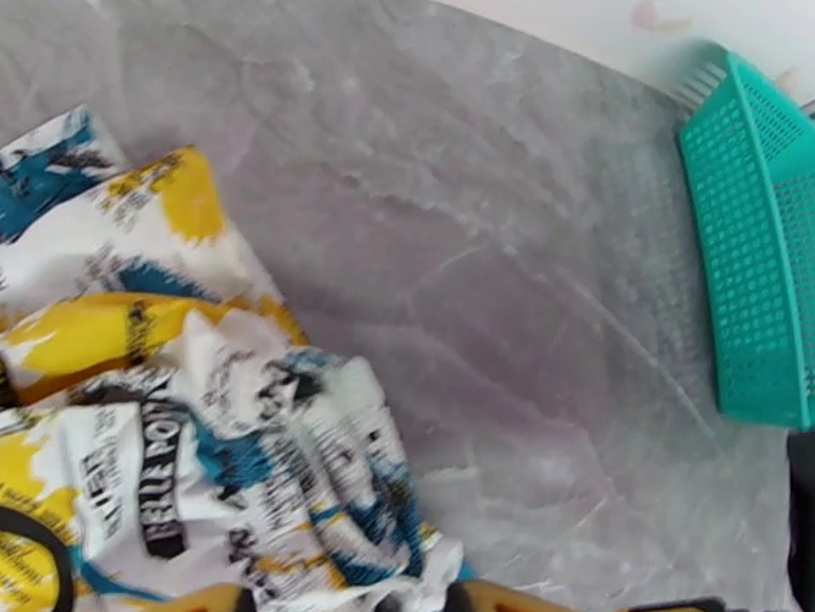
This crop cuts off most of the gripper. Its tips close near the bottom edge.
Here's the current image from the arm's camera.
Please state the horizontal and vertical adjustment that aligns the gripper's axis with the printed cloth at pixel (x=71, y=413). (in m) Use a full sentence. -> The sideways and vertical offset from the gripper's axis to the printed cloth at pixel (x=71, y=413) is 0.107m left and 0.046m down.
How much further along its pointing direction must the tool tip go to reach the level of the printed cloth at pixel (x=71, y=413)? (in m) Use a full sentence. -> The approach depth from the fingertips to the printed cloth at pixel (x=71, y=413) is about 0.108m.
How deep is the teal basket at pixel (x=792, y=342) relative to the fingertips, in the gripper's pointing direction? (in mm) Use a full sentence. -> The remaining forward travel before the fingers are even with the teal basket at pixel (x=792, y=342) is 250mm.
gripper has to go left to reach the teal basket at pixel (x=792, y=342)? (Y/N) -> N
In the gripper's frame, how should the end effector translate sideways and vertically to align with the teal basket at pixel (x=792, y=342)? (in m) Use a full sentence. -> The alignment correction needed for the teal basket at pixel (x=792, y=342) in the gripper's own frame is 0.330m right and 0.107m down.
